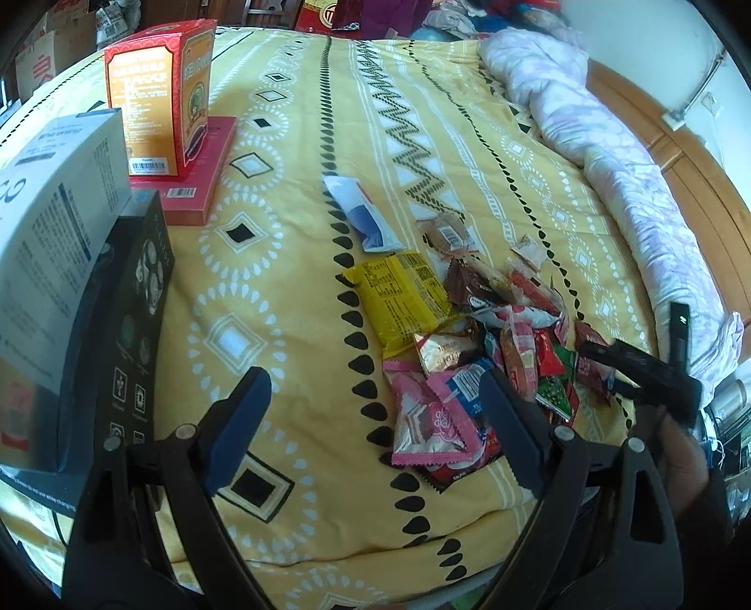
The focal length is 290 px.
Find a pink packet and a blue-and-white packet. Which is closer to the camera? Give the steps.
Pink packet: at (425, 422), depth ≈ 17.3 cm
Blue-and-white packet: at (364, 214), depth ≈ 25.9 cm
Comparison: 17.3 < 25.9
Closer to the camera: pink packet
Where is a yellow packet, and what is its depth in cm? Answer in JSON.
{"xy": [402, 300], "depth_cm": 22.4}
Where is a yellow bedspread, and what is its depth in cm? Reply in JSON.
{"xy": [291, 225], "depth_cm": 24.3}
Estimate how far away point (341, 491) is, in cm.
14.3
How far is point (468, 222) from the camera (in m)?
0.339
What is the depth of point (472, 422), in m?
0.171
